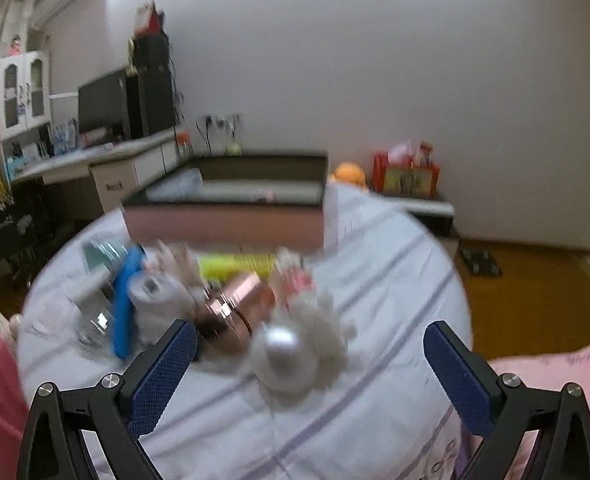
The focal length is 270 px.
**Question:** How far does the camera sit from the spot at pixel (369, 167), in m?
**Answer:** 1.414 m

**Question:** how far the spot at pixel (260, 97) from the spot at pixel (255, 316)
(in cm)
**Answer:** 138.0 cm

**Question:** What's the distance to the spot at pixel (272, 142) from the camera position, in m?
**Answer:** 1.414 m

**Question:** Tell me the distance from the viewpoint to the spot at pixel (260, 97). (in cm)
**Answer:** 129.2 cm

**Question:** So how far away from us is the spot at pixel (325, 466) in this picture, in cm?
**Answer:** 10.8 cm

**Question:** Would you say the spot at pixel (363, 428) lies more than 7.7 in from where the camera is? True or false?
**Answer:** false

